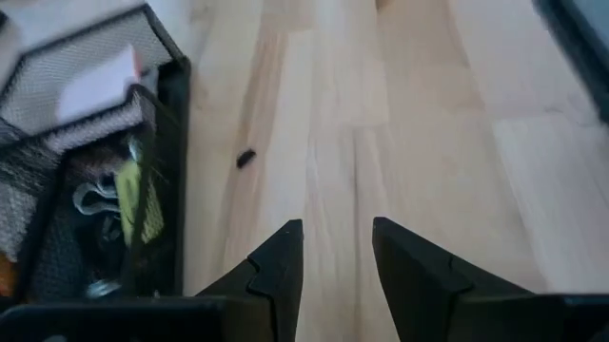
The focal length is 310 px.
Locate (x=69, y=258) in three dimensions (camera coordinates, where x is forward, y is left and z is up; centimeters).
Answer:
(16.8, 13.1, -4.7)

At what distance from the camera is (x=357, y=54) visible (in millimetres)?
204

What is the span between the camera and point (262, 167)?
0.572 ft

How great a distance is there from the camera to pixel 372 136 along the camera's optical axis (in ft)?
0.544

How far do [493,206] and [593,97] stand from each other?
0.076m

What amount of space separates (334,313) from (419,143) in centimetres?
9.1

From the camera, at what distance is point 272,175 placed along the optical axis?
17.0 cm

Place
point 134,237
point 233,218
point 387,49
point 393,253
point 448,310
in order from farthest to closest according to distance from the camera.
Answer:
point 387,49 > point 233,218 > point 134,237 > point 393,253 > point 448,310

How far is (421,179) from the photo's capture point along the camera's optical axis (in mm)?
146

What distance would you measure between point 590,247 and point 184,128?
0.215 m

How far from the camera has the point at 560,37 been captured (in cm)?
16.9

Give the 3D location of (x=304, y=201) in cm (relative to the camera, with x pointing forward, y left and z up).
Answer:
(15.5, 0.2, -1.4)

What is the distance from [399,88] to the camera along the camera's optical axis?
17.8 centimetres

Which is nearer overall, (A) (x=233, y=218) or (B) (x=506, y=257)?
(B) (x=506, y=257)

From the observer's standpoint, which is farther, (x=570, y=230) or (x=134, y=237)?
(x=134, y=237)

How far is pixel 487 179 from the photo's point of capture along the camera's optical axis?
0.137 meters

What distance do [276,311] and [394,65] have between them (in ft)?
0.558

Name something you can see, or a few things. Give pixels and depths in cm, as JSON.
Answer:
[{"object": "tiny black binder clip", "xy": [245, 158], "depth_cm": 18.1}]
